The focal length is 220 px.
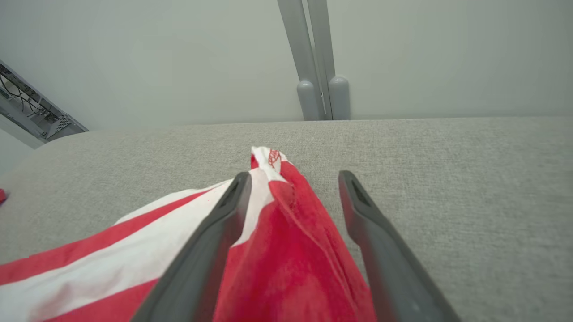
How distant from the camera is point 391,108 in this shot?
0.45 m

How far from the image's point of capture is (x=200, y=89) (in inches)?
20.73

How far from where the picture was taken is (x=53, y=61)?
55.9 cm

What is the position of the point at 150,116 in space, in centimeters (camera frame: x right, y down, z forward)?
(-40.2, -13.1, 65.0)

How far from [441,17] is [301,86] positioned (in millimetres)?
247

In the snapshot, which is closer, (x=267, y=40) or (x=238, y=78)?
(x=267, y=40)

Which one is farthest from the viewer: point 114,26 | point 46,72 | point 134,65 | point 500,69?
point 46,72

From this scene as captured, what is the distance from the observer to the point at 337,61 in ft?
1.33

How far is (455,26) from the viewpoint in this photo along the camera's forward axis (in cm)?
31.8

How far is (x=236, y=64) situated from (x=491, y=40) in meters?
0.43

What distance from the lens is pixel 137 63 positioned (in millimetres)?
507

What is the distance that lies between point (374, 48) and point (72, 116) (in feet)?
3.19

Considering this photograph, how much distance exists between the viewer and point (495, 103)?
38.9cm

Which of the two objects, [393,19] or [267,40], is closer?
[393,19]

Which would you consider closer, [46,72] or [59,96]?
[46,72]

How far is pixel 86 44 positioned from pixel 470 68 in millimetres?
789

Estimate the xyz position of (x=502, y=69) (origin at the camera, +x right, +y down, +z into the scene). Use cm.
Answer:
(34.9, -14.8, 34.4)

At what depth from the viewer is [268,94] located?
1.618ft

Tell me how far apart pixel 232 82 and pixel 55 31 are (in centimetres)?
43.5

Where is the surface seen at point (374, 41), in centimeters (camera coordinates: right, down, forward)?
(14.5, -19.7, 36.2)

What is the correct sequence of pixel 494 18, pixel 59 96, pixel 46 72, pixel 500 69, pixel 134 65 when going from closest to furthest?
pixel 494 18 < pixel 500 69 < pixel 134 65 < pixel 46 72 < pixel 59 96

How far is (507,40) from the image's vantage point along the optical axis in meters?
0.31

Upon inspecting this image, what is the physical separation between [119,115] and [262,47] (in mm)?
553
